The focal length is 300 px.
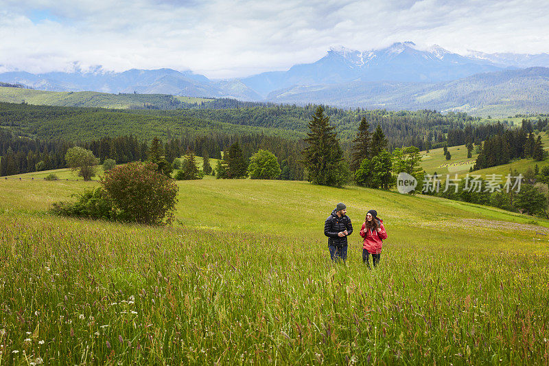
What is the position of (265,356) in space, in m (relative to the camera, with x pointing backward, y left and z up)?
(-2.17, 0.07, -1.24)

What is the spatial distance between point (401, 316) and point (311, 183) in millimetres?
68724

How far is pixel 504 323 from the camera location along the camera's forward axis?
8.66 ft

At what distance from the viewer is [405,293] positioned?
3.73 meters

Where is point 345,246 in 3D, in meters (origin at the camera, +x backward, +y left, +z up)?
(-8.47, -1.99, -1.79)

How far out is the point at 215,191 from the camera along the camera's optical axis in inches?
2037

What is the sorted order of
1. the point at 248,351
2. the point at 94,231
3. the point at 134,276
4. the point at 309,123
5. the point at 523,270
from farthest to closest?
1. the point at 309,123
2. the point at 94,231
3. the point at 523,270
4. the point at 134,276
5. the point at 248,351

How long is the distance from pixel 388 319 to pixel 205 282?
2.00 metres

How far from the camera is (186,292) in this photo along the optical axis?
10.2ft

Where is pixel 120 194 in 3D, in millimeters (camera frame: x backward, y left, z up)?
(-18453, 9401, -712)

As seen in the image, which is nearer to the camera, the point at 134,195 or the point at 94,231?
the point at 94,231

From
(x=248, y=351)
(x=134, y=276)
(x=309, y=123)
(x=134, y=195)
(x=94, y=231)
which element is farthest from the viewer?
(x=309, y=123)

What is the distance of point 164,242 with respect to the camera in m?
7.52

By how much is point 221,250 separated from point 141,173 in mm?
14237

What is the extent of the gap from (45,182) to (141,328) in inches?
2330

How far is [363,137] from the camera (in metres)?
78.2

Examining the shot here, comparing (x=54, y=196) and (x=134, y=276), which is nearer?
(x=134, y=276)

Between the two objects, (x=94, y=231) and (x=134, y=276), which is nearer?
(x=134, y=276)

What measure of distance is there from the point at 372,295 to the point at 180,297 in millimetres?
2186

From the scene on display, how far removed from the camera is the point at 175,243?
7172 millimetres

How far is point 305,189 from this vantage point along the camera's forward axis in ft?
202

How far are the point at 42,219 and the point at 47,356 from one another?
13.8 m

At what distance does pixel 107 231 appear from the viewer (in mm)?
9367
